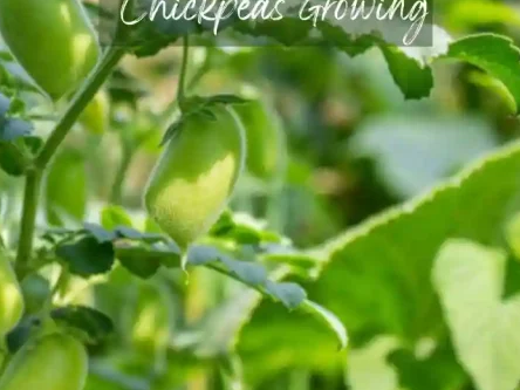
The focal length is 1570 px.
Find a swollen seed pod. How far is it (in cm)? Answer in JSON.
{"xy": [196, 173], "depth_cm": 25.8}
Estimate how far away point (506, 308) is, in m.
0.368
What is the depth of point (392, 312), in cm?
41.9
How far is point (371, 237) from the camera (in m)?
0.408
